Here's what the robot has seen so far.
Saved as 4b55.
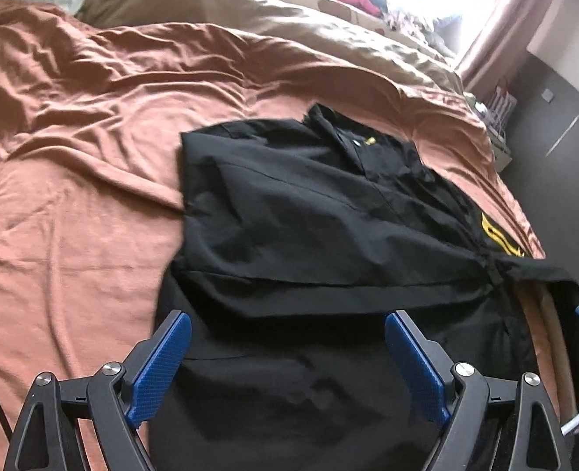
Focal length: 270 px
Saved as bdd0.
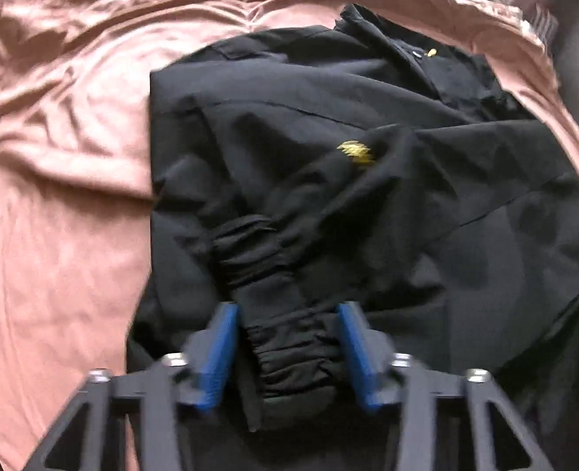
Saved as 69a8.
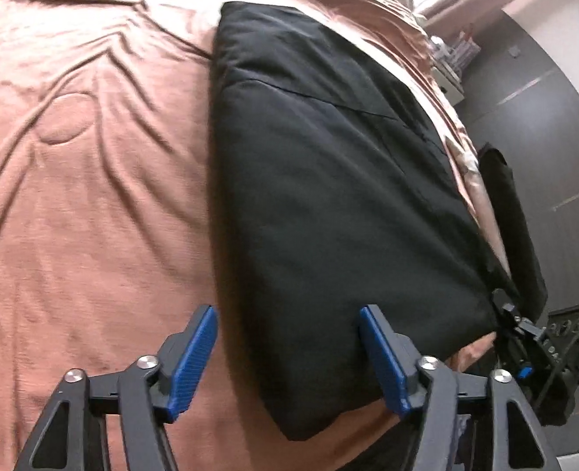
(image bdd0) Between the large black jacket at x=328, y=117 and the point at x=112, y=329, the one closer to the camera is the point at x=112, y=329.
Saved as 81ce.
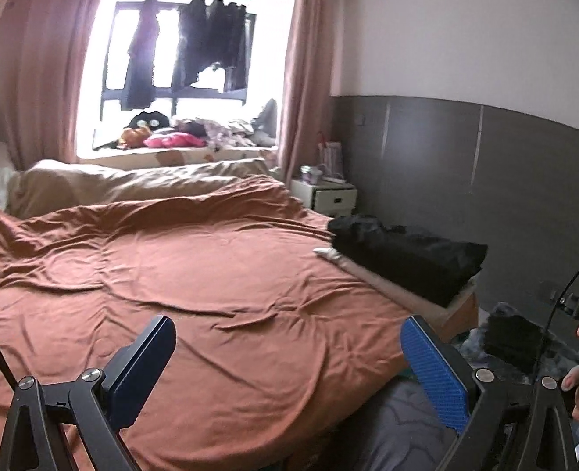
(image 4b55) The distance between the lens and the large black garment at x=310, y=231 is 28 cm.
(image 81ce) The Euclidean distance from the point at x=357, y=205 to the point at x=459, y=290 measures 153 cm.
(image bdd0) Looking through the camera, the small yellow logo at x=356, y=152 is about 14 cm away.
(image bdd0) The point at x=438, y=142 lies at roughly 16 cm from the camera.
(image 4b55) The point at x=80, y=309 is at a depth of 18 cm.
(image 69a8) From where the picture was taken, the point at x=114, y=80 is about 16 cm away.
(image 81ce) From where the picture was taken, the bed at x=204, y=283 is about 62 cm away.
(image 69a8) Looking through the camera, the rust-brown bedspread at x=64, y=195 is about 12 cm away.
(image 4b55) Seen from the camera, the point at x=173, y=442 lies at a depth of 14 cm.
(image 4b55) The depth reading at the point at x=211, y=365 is 18 cm.
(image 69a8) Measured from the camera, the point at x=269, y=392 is 12 cm away.
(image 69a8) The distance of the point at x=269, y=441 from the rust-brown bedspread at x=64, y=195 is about 20 cm.
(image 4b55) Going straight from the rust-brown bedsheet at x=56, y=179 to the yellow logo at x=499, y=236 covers 81 cm.
